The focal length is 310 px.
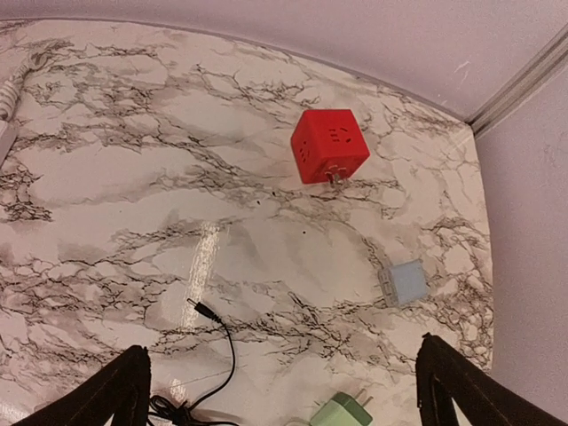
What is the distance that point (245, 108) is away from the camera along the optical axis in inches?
14.08

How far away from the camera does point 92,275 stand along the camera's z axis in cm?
25.0

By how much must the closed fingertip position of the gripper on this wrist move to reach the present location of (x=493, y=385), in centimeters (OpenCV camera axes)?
(5.6, -0.6, -3.6)

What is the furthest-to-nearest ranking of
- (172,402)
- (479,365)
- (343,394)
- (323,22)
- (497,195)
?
(497,195)
(323,22)
(479,365)
(343,394)
(172,402)

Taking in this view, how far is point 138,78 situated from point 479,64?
1.663ft

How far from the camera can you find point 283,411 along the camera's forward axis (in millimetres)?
245

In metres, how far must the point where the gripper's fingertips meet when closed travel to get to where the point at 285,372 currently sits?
0.19

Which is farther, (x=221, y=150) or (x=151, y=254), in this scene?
(x=221, y=150)

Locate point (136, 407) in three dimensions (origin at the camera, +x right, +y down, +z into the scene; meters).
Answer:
(-0.047, 0.065, 0.080)

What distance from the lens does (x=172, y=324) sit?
253 mm

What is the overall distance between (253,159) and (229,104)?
8.2cm

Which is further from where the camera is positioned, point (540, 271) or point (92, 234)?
point (540, 271)

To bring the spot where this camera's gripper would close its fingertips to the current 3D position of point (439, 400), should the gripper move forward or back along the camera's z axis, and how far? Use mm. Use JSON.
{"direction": "back", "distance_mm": 17}

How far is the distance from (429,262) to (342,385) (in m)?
0.18

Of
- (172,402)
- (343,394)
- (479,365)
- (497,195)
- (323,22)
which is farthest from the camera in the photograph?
(497,195)

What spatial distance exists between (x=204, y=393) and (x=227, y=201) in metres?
0.19

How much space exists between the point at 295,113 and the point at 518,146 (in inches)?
14.77

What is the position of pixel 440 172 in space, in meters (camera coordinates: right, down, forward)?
(0.237, -0.055, 0.399)

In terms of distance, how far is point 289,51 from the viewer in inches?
16.42

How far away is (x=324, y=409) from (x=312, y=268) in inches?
5.61

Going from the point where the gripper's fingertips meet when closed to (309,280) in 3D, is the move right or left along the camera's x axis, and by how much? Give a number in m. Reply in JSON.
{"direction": "right", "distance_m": 0.031}

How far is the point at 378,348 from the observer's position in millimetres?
287

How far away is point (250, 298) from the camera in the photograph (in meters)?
0.28

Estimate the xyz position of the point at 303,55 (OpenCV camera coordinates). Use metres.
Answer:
(0.042, -0.240, 0.431)

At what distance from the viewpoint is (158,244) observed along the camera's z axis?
277 mm

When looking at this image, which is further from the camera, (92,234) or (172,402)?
(92,234)

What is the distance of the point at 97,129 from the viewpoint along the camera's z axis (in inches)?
11.96
